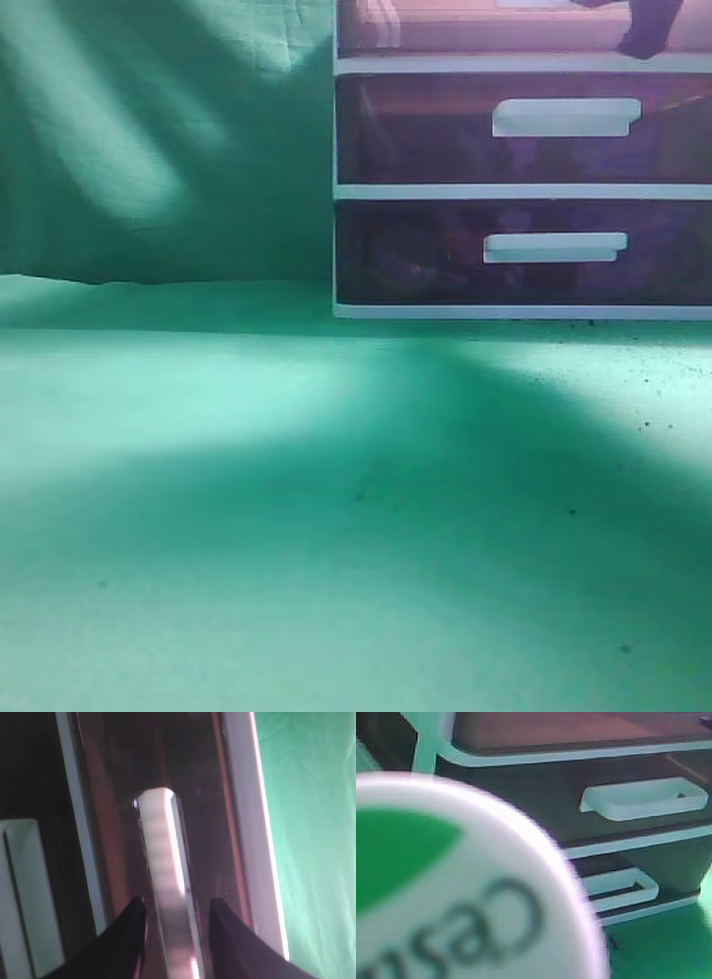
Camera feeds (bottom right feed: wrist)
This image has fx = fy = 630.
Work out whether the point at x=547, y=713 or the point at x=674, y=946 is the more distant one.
the point at x=674, y=946
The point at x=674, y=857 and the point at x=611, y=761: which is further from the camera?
the point at x=674, y=857
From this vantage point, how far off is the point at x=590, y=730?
44.7 cm
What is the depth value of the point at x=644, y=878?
57.9 cm
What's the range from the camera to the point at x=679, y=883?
64.4 cm
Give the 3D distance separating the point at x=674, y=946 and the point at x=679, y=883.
6.8 cm
